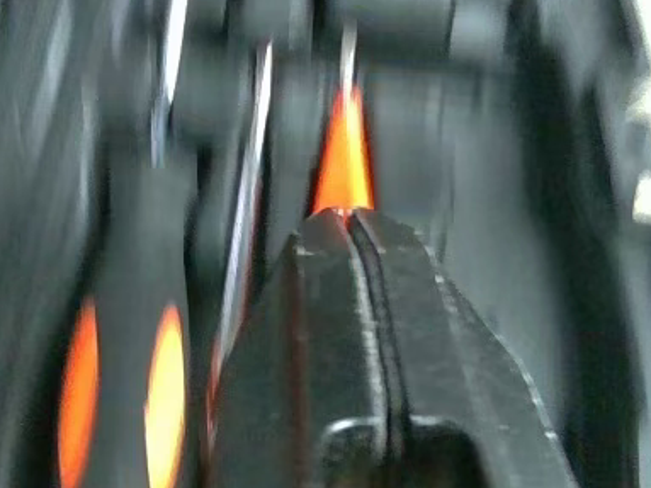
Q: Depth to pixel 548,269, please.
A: ~6.5in
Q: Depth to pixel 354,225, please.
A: ~3.2in
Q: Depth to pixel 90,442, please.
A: ~4.6in
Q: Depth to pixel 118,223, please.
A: ~5.5in
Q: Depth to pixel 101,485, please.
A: ~4.5in
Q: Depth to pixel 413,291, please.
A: ~2.7in
